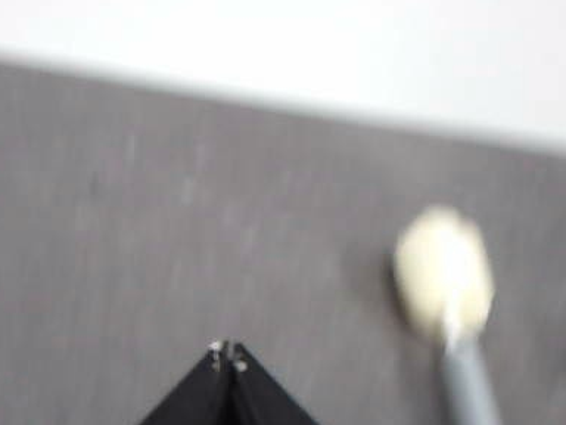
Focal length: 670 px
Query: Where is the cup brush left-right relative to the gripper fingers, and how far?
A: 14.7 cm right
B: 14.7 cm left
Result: A
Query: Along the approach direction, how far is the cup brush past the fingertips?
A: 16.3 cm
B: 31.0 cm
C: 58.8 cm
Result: B
